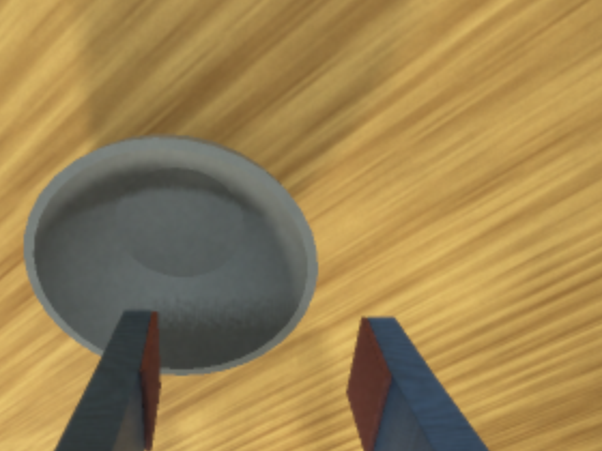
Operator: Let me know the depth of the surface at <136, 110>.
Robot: I'd estimate 14.0 cm.
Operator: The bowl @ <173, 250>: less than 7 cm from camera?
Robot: No
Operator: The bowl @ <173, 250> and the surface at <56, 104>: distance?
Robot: 6.3 cm
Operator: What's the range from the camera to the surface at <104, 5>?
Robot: Estimated at 12.2 cm.
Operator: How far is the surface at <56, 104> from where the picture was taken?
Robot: 13.5 cm.
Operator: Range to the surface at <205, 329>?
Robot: Maybe 16.7 cm.
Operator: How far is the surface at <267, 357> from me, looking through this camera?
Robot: Depth: 20.4 cm.
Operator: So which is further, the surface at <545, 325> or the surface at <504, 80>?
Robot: The more distant is the surface at <545, 325>.
